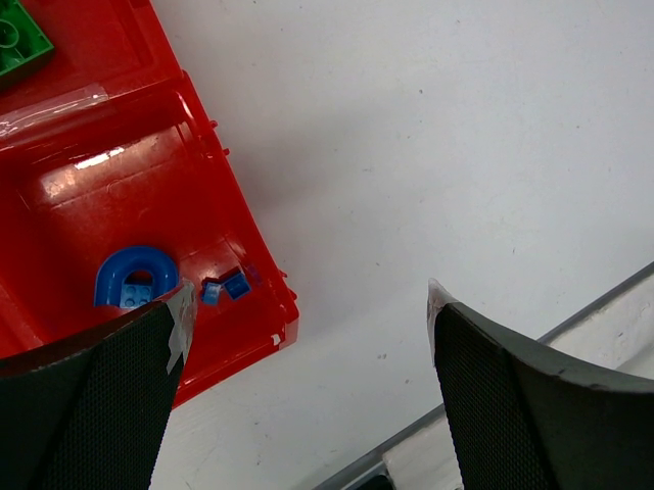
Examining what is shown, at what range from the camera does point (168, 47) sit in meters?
0.172

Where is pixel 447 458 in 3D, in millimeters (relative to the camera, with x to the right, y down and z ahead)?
(121, 211, 396)

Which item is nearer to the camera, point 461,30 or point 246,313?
point 246,313

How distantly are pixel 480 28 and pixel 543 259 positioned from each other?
0.226 metres

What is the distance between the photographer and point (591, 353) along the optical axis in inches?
17.69

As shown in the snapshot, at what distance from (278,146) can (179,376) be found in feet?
0.618

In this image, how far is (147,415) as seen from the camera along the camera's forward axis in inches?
4.34

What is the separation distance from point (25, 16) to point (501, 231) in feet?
1.225

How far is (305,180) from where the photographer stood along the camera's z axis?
0.294 meters

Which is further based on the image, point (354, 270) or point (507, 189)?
point (507, 189)

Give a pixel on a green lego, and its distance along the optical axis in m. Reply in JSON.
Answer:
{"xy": [18, 37], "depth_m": 0.199}

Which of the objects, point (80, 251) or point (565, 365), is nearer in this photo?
point (565, 365)

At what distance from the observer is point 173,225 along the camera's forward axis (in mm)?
262

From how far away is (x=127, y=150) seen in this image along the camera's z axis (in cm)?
24.4

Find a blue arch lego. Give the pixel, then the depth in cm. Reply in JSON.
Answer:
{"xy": [135, 277], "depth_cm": 25.2}

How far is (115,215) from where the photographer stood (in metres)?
0.248

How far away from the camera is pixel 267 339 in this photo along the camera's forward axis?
0.261 m

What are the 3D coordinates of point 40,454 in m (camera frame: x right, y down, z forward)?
(-0.051, 0.037, 0.070)

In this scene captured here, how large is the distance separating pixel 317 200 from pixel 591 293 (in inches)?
13.42
